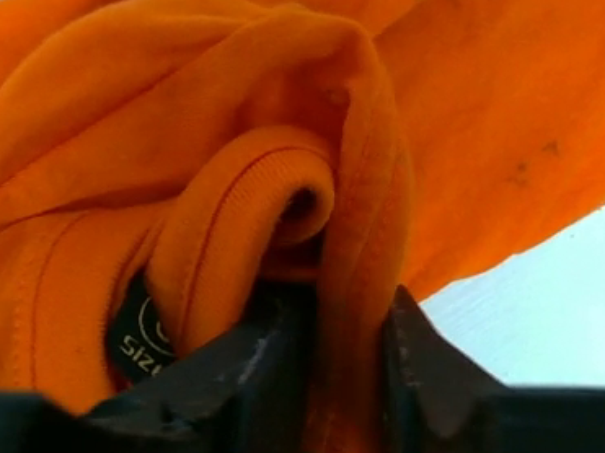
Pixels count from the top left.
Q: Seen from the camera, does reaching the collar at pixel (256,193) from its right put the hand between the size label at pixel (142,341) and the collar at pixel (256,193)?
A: no
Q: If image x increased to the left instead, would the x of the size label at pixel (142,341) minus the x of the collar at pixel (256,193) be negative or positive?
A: positive
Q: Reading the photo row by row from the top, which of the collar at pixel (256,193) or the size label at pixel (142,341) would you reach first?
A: the collar
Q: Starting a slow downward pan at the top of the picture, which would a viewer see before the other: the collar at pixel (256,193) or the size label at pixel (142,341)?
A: the collar
